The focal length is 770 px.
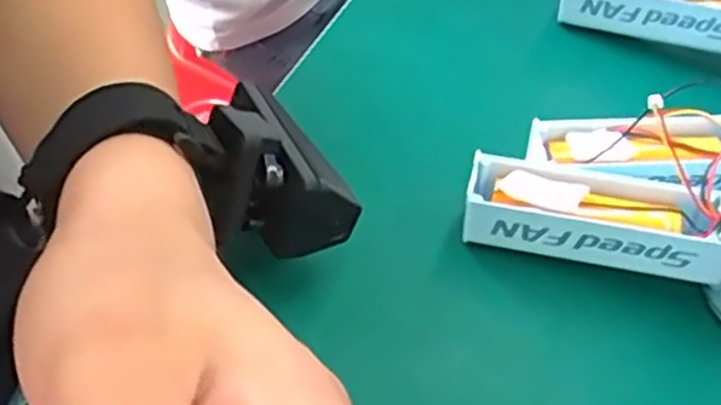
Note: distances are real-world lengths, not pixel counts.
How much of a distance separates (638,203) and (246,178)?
0.478 feet

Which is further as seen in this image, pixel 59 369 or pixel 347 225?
pixel 347 225

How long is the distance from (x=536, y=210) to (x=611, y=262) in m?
0.04

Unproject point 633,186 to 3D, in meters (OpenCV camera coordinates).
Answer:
(0.103, -0.006, 0.287)

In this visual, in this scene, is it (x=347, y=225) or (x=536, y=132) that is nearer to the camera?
(x=347, y=225)

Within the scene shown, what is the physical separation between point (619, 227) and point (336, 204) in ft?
0.34

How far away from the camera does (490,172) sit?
0.30m

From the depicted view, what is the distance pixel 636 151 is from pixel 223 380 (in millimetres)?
207

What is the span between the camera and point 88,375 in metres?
0.16

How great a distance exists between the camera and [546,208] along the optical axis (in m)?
0.28

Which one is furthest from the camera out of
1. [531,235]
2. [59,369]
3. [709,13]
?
[709,13]

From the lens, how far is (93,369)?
0.512 feet

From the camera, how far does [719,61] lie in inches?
15.00

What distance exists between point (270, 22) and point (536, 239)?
0.48 m

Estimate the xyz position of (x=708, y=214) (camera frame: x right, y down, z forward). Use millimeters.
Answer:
(128, 4, 278)

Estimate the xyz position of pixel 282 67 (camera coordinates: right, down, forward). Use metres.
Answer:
(-0.075, -0.132, 0.745)

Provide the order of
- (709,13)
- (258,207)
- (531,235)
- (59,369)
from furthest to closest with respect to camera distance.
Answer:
(709,13)
(531,235)
(258,207)
(59,369)

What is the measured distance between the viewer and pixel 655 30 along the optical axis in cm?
38.4

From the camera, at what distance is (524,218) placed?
284 millimetres

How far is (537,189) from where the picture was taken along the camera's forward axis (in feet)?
0.95

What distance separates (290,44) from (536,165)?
1.545 ft

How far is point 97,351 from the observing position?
159 millimetres

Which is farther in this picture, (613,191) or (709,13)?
(709,13)
